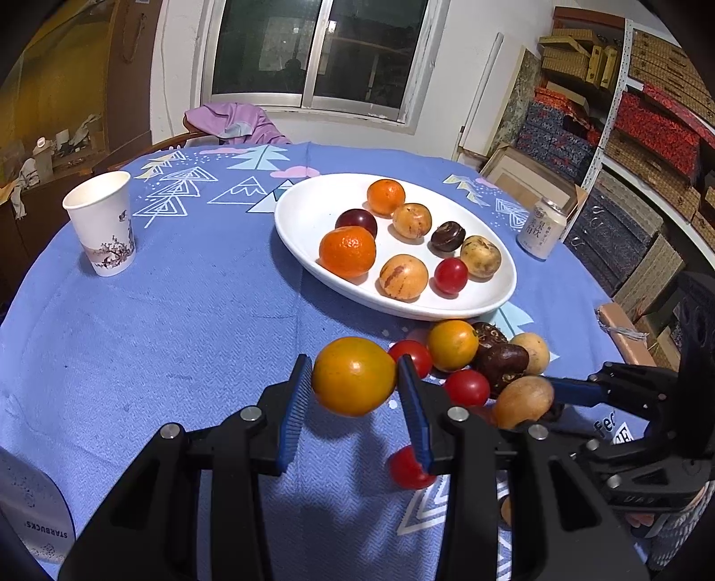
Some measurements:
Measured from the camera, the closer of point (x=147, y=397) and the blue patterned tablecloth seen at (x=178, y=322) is point (x=147, y=397).
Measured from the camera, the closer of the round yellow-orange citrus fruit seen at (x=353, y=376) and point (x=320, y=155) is the round yellow-orange citrus fruit seen at (x=353, y=376).
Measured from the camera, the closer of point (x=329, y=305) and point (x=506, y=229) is point (x=329, y=305).
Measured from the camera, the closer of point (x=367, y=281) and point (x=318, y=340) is point (x=318, y=340).
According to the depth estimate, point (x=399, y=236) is 304 millimeters from the camera.
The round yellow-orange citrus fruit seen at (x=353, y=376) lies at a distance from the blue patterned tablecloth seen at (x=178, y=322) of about 146 millimeters.
